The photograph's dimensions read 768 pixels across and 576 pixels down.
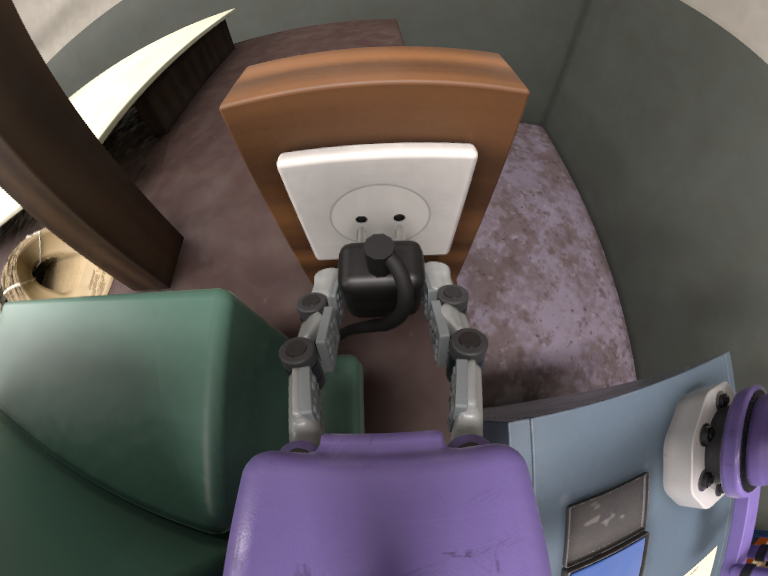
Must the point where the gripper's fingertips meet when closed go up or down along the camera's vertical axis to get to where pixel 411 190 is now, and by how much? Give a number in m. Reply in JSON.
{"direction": "up", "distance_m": 0.048}

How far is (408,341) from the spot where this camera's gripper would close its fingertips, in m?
0.130

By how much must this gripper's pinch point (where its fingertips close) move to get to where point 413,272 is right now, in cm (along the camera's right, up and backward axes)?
(1.2, 1.0, 1.6)

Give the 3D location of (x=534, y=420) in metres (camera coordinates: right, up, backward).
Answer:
(0.132, -0.116, -0.218)

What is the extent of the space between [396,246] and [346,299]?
30mm

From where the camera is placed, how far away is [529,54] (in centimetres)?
104.4

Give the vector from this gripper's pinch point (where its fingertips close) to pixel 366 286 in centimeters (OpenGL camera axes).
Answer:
(-0.6, 0.5, 1.6)

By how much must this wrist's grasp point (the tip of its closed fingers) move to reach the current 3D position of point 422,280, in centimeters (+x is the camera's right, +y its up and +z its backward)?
(1.6, 0.7, 1.5)

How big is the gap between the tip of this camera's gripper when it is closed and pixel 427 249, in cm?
5.9

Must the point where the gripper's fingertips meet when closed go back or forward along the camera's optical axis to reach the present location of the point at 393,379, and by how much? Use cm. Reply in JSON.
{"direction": "forward", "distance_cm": 10.8}

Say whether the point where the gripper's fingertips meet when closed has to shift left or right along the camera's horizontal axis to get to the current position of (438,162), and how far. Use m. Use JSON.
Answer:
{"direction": "right", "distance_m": 0.023}

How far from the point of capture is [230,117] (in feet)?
0.299

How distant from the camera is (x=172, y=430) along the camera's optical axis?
6.9cm

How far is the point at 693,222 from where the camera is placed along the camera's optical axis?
0.568 m

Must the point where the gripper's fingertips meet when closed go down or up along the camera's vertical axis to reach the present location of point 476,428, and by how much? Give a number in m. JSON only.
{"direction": "down", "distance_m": 0.035}

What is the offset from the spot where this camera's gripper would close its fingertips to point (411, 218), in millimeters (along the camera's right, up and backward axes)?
(14, 39, -16)

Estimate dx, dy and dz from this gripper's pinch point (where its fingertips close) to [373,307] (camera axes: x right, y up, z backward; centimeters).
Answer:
(-0.4, -0.5, -0.1)

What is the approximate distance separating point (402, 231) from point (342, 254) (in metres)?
0.038

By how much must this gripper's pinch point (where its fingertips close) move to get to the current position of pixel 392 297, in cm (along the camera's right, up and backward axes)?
(0.4, 0.0, 1.0)

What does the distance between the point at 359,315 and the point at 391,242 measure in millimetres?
49
